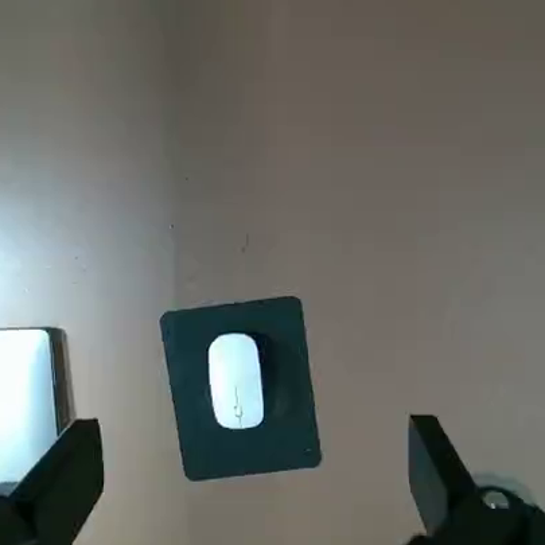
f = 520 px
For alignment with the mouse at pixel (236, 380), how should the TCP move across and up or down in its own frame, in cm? left: 5.2 centimetres, down: 15.7 centimetres
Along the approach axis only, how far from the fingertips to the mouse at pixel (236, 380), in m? 0.417 metres
